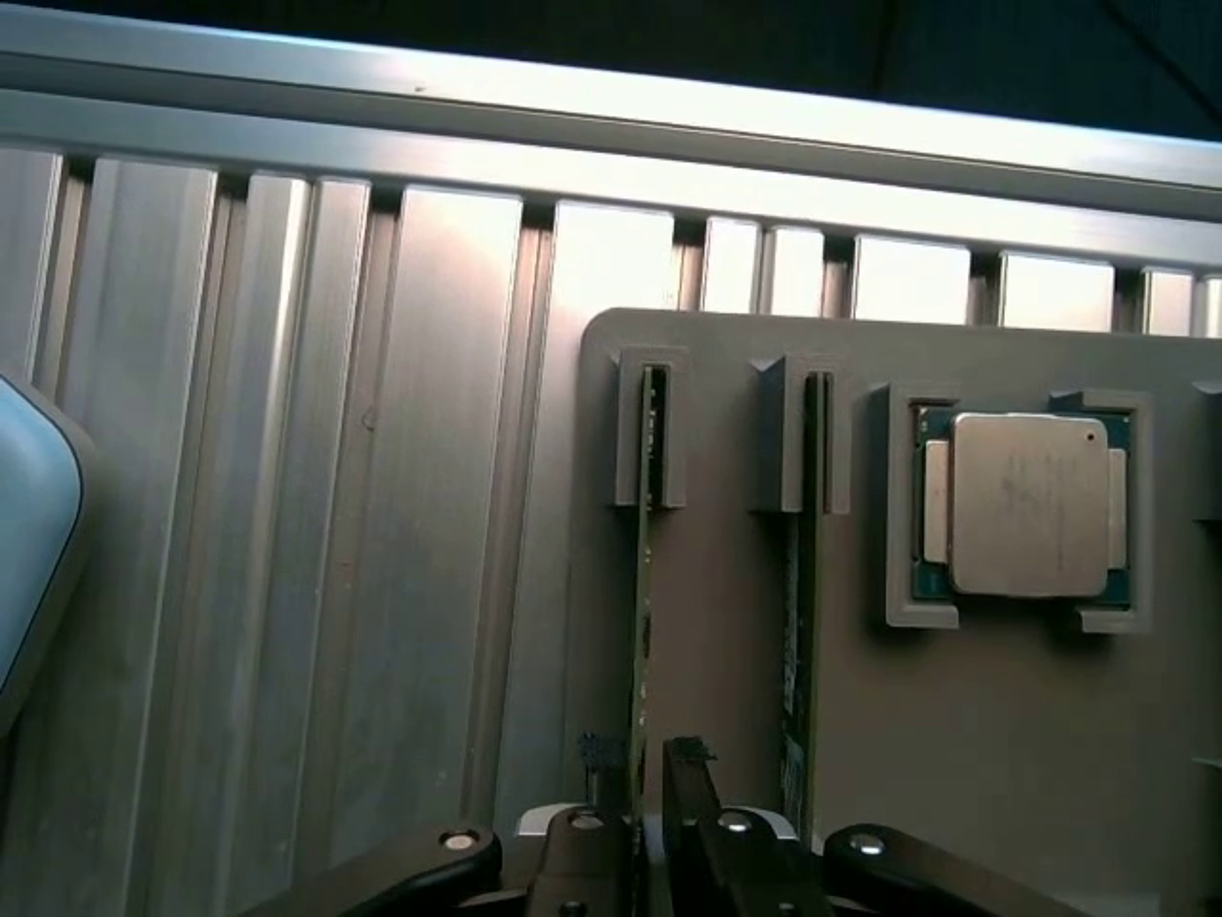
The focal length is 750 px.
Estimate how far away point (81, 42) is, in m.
0.19
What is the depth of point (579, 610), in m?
0.19
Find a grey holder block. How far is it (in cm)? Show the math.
Pixel: (787, 381)
Edge pixels: (804, 356), (804, 507)
Span in the image = 507 - 356 = 151 px
Physical span ≈ 3.3 cm
Depth = focal length * physical span / span in the image = 750 * 3.3 / 151 = 16.4 cm
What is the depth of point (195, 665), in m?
0.19
